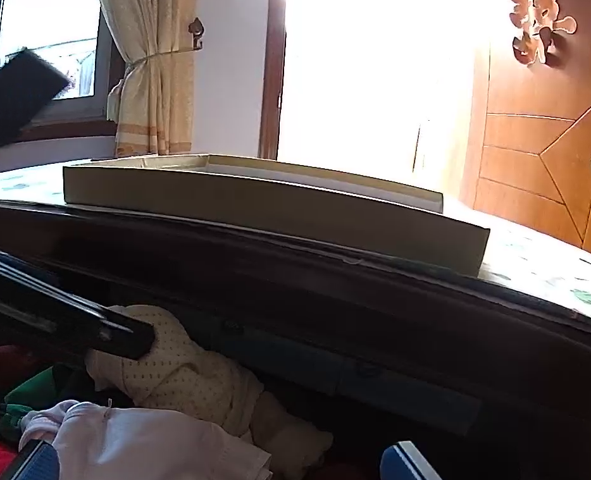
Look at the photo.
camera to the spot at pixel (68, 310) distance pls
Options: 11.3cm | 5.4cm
11.3cm
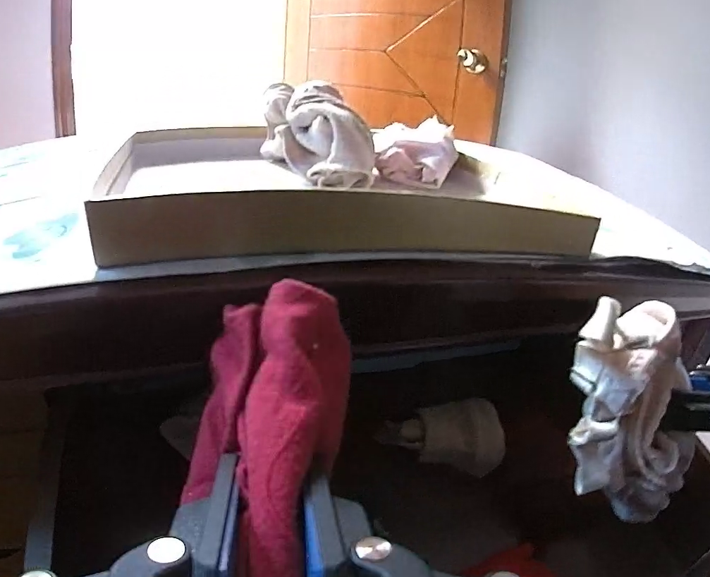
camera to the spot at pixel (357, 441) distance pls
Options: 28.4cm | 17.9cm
28.4cm
